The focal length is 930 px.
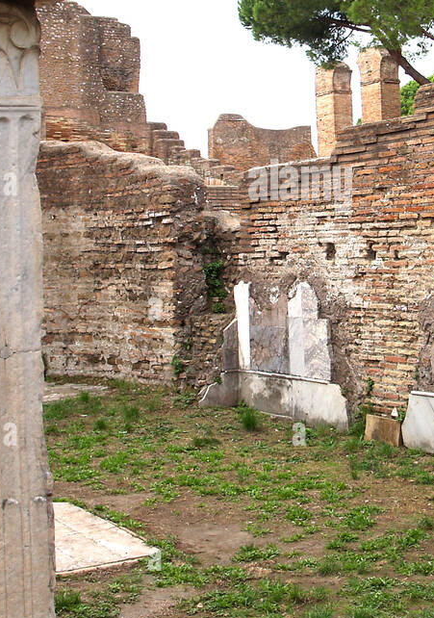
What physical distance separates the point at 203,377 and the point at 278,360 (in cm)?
149

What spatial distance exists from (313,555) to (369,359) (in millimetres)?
4132

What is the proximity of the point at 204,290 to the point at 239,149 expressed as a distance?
12051 millimetres

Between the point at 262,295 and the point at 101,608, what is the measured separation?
22.0 feet

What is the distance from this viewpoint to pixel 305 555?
6.28 m

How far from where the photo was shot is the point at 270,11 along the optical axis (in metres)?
23.7

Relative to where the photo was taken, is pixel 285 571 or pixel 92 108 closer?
pixel 285 571

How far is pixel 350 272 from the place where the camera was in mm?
10449

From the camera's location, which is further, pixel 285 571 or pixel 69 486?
pixel 69 486

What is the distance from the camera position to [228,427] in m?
10.8

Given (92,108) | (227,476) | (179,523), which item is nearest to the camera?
(179,523)

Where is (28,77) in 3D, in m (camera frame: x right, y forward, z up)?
(-0.54, 2.70, 0.67)

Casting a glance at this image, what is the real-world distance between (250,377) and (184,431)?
1.59 m

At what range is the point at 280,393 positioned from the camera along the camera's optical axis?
11.3 m

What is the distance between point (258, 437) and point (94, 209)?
18.0ft

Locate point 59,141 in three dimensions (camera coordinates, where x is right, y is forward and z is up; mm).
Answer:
(-2605, 15578, 2778)

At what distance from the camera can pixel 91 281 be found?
47.4 ft

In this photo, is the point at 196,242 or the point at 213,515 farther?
the point at 196,242

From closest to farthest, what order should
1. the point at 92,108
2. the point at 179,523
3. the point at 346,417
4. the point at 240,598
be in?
1. the point at 240,598
2. the point at 179,523
3. the point at 346,417
4. the point at 92,108

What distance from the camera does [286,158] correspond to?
969 inches

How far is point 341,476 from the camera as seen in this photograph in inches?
330

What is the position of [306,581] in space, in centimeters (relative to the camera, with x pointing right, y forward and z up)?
(55, 579, -165)

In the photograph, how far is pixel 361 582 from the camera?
18.5 feet
